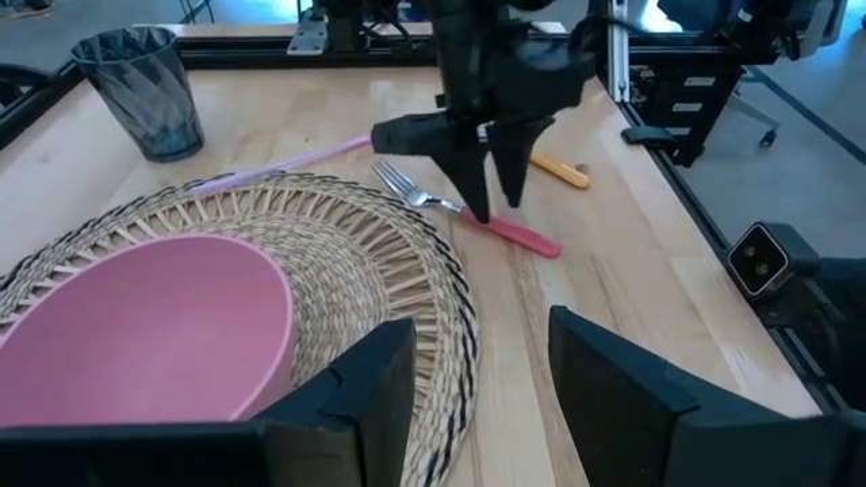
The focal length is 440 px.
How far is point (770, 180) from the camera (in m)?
1.761
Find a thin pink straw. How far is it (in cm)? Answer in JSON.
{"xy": [238, 177], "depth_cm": 42.7}
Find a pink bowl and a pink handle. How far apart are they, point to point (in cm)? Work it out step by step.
Pink bowl: pixel (154, 344), depth: about 28.6 cm
Pink handle: pixel (509, 230), depth: about 38.4 cm
Offset across the image: about 26.2 cm
Depth offset = 38.4 - 28.6 = 9.8 cm
Straight-line distance = sqrt(offset across the image^2 + depth offset^2) = sqrt(26.2^2 + 9.8^2) = 28.0 cm
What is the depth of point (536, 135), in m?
0.341
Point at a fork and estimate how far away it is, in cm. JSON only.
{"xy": [416, 196], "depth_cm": 41.9}
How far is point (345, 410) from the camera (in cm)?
6.1
